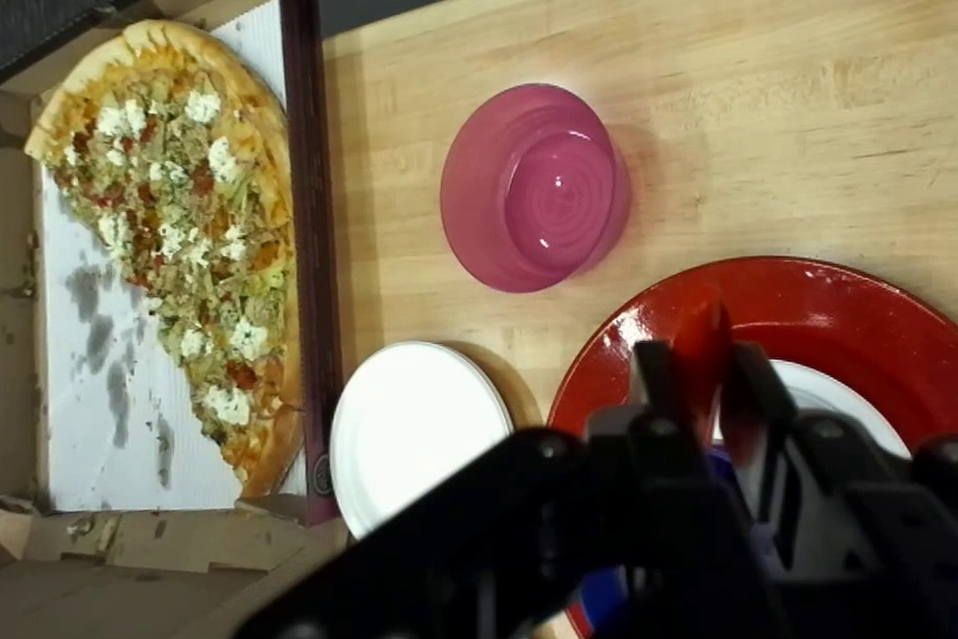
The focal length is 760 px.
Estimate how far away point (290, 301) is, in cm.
56.4
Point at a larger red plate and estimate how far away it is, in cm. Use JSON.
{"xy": [831, 320], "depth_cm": 37.2}
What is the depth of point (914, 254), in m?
0.37
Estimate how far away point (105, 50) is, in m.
0.68
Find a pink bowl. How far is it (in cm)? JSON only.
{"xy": [537, 185], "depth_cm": 47.2}
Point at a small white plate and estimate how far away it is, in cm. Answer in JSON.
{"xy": [421, 419], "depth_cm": 51.7}
